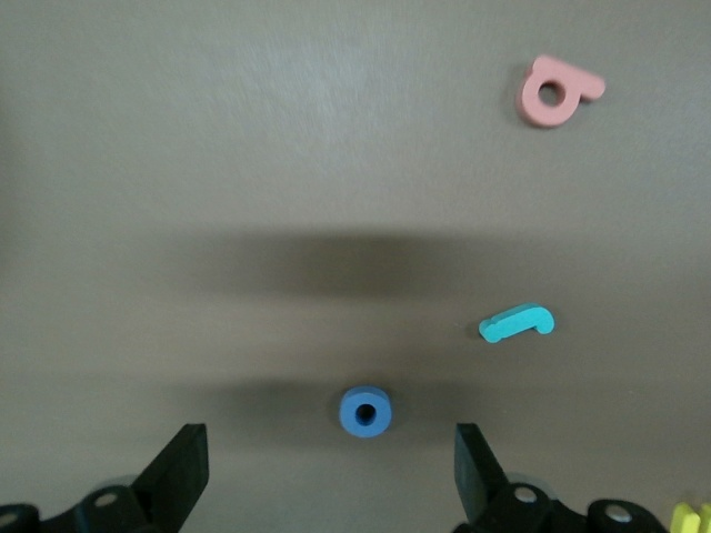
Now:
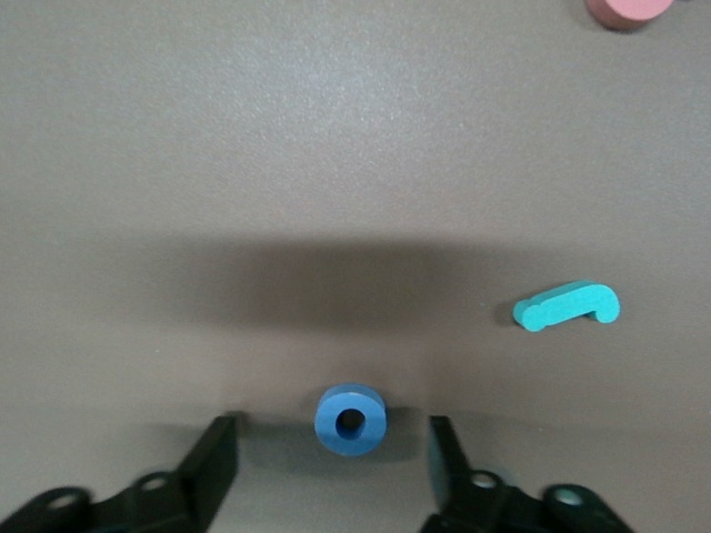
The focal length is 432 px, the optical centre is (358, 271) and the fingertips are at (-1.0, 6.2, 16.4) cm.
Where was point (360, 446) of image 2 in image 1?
[373, 430]
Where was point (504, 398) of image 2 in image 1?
[476, 390]
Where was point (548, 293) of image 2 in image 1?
[502, 314]
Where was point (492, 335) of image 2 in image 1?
[465, 346]
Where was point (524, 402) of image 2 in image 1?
[491, 392]
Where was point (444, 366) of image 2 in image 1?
[431, 368]
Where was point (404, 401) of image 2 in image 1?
[403, 396]
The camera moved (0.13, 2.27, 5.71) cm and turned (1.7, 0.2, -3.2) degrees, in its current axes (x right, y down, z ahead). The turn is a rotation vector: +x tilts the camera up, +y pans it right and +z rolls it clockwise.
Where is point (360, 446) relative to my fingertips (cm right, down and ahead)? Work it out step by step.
In image 1: (373, 430)
Lens distortion: small
Without the rotation = (373, 430) rotated by (-1.7, -0.2, 3.2) degrees = (362, 445)
Shift in x = 362 − 360 = 2 px, too small to triangulate
Depth by eye ≈ 15.4 cm
Right of the camera = (x − centre x) × depth ÷ focal length = (360 − 358) × 15.4 ÷ 432 = 0.1 cm
Down from the camera = (y − centre y) × depth ÷ focal length = (446 − 271) × 15.4 ÷ 432 = 6.2 cm
From the fingertips = (right, down, depth) − fingertips = (0.1, 6.2, 15.4) − (-1.0, 6.2, 16.4) = (1.1, 0.0, -1.0) cm
Would closing now pinch that exact spot? yes
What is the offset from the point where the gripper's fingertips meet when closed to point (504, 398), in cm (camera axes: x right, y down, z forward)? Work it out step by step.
In image 1: (476, 390)
Lens distortion: small
Without the rotation = (476, 390) rotated by (-1.7, -0.2, 3.2) degrees = (468, 410)
Shift in x = 468 − 504 = -36 px
Pixels from centre = 468 − 358 = 110 px
Depth = (focal length × move right − pixels from centre × move ahead) ÷ shift = (432 × 0.13 − 110 × 5.71) ÷ (-36) = (56.16 − 628.1) ÷ (-36) = -571.94 ÷ (-36) = 15.9 cm
Right of the camera = (x − centre x) × depth ÷ focal length = (504 − 358) × 15.9 ÷ 432 = 5.4 cm
Down from the camera = (y − centre y) × depth ÷ focal length = (398 − 271) × 15.9 ÷ 432 = 4.7 cm
From the fingertips = (right, down, depth) − fingertips = (5.4, 4.7, 15.9) − (-1.0, 6.2, 16.4) = (6.4, -1.5, -0.5) cm
Would closing now pinch that exact spot? no
